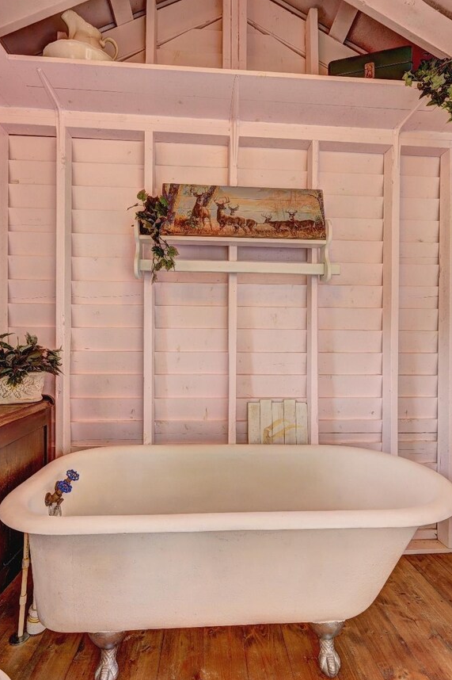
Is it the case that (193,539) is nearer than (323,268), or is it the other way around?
(193,539)

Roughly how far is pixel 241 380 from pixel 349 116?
1.41 meters

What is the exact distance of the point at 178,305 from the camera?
204 centimetres

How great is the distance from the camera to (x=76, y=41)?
1697 millimetres

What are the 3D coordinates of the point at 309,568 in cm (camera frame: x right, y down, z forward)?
(25, 68, 112)

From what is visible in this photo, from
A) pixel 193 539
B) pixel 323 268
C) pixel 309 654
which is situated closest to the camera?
pixel 193 539

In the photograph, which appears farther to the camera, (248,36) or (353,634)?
(248,36)

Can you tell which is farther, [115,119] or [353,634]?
[115,119]

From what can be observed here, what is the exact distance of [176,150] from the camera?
206 cm

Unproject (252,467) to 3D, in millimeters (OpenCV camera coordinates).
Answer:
(120, 588, 1747)

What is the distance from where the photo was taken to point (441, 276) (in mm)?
2100

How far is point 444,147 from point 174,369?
1.85m

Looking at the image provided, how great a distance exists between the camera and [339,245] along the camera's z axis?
6.92 feet

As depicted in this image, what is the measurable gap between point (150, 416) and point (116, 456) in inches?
10.8

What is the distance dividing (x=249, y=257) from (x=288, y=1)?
135 cm

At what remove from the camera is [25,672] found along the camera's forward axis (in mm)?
1217

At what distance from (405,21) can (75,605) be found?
8.42 feet

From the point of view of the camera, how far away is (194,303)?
2045mm

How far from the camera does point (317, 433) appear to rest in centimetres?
194

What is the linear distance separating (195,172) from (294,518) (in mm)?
1742

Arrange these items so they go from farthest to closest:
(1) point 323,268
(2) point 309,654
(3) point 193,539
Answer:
(1) point 323,268
(2) point 309,654
(3) point 193,539

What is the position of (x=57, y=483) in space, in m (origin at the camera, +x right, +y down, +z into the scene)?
(-0.56, 0.47, 1.26)

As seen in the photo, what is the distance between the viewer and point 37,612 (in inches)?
44.5
